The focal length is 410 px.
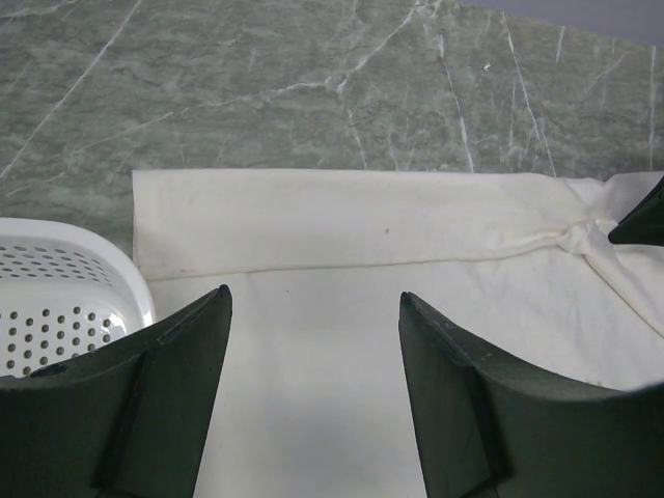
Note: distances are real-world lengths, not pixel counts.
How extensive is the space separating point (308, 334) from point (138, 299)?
0.495 feet

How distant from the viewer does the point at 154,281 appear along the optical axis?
33.6 cm

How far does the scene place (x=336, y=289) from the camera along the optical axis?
371 mm

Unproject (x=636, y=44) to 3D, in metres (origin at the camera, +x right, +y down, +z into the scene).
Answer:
(0.424, -0.288, 0.558)

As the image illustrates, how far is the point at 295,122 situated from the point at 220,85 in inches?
3.19

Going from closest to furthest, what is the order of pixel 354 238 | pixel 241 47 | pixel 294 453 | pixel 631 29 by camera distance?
pixel 294 453 < pixel 354 238 < pixel 241 47 < pixel 631 29

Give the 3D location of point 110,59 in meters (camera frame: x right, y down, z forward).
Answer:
(-0.207, -0.181, 0.378)

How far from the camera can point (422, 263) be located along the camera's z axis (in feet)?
1.30

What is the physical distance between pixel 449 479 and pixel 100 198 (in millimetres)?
352

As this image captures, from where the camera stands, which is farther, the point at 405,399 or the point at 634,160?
the point at 634,160

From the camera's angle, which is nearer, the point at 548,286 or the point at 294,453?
the point at 294,453

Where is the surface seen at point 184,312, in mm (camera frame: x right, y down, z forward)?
(-41, 17, 114)

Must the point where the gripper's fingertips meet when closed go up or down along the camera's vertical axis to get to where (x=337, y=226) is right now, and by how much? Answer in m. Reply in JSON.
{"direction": "up", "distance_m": 0.041}

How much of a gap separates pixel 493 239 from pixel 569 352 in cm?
13.7

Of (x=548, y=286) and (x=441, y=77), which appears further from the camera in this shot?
(x=441, y=77)

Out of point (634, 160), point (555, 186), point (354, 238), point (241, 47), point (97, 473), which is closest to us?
point (97, 473)

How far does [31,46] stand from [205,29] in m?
0.16

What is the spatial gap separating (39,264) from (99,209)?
0.07 m

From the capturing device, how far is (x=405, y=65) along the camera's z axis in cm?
45.5

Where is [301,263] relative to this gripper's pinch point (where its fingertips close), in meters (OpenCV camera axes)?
(-0.020, -0.007, 0.220)

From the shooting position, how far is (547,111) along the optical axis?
1.597 ft

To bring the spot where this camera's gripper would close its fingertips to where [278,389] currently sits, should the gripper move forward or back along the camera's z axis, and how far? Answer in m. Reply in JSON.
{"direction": "forward", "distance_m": 0.188}

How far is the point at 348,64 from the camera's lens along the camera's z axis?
1.434ft

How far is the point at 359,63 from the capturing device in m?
0.44

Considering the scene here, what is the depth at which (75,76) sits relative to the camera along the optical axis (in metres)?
0.37

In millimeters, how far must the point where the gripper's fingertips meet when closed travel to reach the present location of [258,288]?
214

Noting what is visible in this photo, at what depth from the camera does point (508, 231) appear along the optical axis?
1.396ft
